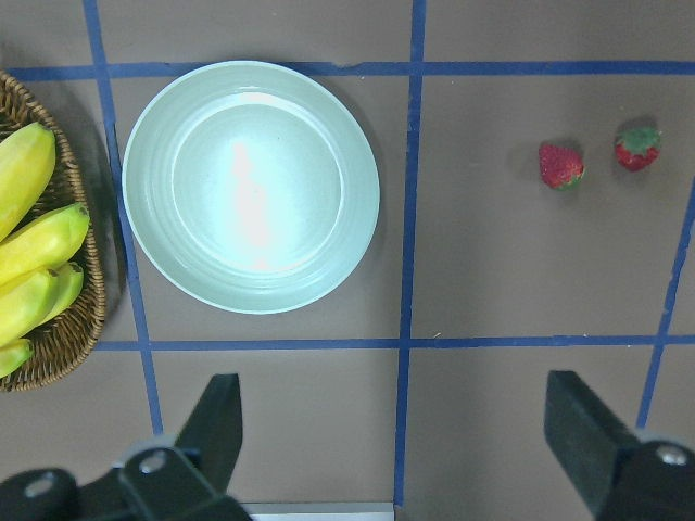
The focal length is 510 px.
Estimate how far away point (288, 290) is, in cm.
42.9
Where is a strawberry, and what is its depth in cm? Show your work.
Position in the image: (560, 163)
Opposite edges: (540, 167), (583, 167)
Span in pixels = 583 - 540 = 43 px
True span: about 3.1 cm
Distance = focal length * true span / span in pixels = 510 * 3.1 / 43 = 36.8 cm
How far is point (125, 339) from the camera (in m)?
0.462
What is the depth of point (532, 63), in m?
0.385
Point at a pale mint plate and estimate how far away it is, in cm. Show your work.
Position in the image: (252, 179)
Opposite edges: (123, 187), (378, 187)
Span in pixels = 378 - 123 = 255 px
True span: about 19.6 cm
Distance = focal length * true span / span in pixels = 510 * 19.6 / 255 = 39.2 cm
